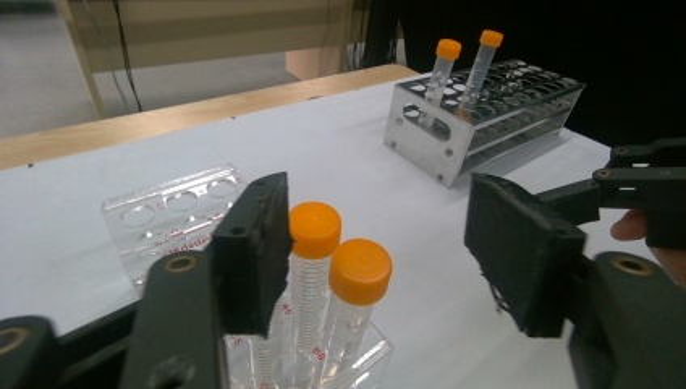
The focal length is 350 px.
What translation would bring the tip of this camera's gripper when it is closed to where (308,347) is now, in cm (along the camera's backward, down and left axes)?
(-3.4, 6.2, 2.4)

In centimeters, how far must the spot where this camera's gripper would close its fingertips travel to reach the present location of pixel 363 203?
21.8

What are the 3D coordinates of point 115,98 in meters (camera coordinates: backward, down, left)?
(-1.407, -0.389, 0.916)

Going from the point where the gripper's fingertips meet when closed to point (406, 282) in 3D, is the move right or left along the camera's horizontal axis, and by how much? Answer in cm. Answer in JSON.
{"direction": "right", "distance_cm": 3.8}

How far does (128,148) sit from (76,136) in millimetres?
98

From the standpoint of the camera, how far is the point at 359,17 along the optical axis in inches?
68.91

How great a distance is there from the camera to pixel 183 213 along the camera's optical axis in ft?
0.649

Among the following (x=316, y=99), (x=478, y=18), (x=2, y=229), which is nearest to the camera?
(x=2, y=229)

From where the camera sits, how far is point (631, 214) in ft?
0.602

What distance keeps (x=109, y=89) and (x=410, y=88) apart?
143.0 centimetres

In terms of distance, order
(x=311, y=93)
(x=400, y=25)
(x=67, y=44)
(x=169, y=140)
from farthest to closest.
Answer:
(x=67, y=44)
(x=400, y=25)
(x=311, y=93)
(x=169, y=140)

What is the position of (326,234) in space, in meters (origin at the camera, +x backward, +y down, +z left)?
(-0.125, 0.014, 0.006)

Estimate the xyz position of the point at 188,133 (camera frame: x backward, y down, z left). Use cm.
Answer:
(-39.0, -6.7, 17.2)

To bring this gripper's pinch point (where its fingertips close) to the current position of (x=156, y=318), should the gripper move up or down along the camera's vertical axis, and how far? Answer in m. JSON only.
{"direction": "down", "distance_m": 0.018}

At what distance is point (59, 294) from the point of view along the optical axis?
0.740 ft

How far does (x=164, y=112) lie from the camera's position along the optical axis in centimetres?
45.9

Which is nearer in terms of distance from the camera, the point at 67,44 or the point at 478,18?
the point at 478,18

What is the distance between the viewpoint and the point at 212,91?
6.700ft

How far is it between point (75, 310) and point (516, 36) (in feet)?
4.065

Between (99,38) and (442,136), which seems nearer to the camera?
(442,136)

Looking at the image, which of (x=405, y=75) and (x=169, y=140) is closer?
(x=169, y=140)

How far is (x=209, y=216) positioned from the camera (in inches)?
7.83

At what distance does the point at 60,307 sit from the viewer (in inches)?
8.60

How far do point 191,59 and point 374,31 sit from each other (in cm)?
77.8

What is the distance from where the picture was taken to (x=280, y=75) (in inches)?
92.15

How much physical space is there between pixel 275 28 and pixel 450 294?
160.5 cm

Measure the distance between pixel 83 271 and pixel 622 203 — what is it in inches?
12.89
